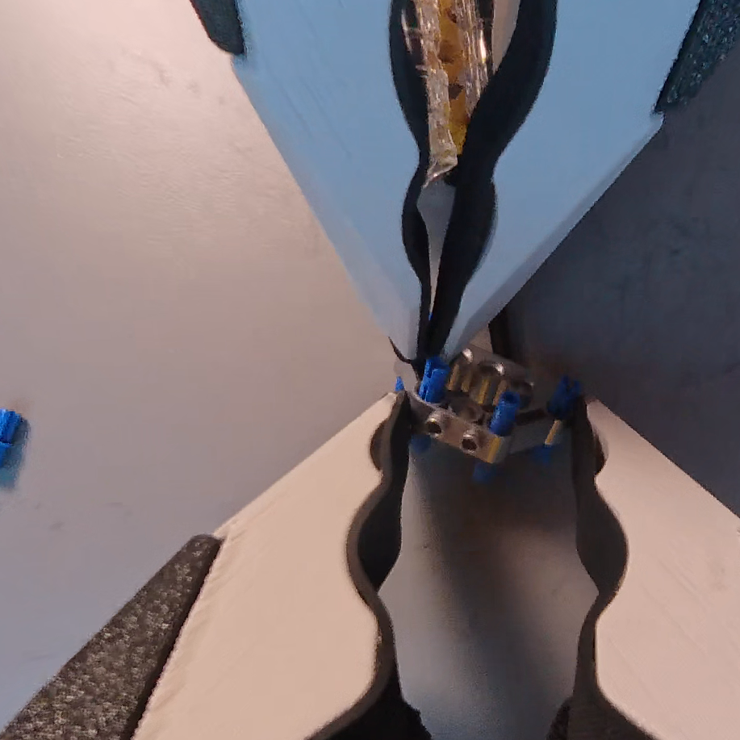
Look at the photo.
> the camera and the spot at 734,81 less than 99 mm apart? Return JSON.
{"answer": false}
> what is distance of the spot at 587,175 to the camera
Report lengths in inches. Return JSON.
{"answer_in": 4.1}
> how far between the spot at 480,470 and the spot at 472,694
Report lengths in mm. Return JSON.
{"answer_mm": 55}
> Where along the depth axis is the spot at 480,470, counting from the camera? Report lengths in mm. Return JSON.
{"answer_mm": 145}
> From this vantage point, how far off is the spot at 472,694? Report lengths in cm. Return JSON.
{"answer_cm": 14.5}
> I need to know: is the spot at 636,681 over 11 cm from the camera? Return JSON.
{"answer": false}
